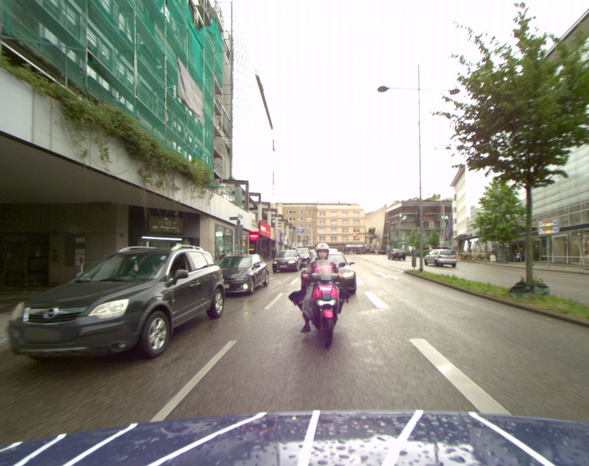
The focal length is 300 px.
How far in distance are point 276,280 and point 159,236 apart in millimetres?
7212

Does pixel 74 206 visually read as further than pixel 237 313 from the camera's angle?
Yes

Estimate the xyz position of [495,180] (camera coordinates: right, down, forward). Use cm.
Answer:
(576, -147, 845)

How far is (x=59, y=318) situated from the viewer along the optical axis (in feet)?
12.9

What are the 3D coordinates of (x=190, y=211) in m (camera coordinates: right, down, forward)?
(-6.03, -1.16, 18.61)

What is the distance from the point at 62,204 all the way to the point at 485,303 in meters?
19.8

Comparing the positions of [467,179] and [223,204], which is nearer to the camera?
[223,204]

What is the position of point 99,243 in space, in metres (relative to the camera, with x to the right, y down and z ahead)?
(-10.09, 0.62, 16.69)

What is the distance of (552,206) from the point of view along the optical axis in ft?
112

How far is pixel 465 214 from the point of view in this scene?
7085cm

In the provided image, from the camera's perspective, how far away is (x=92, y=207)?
666 inches

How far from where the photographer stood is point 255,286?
1155cm

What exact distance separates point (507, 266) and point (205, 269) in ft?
92.5

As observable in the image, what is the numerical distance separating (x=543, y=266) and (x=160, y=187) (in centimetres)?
2929

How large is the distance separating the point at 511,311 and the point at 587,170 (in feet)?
108

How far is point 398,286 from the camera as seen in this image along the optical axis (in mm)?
12458

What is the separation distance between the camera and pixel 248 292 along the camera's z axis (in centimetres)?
1043

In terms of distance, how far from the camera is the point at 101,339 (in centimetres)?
391

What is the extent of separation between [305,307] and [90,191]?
42.4 feet

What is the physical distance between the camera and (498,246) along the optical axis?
158 ft

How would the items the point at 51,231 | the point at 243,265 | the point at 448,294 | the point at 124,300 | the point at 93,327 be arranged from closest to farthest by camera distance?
the point at 93,327
the point at 124,300
the point at 448,294
the point at 243,265
the point at 51,231

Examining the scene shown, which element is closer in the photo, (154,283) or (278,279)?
(154,283)

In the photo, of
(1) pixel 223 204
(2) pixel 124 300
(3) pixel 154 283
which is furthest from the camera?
(1) pixel 223 204
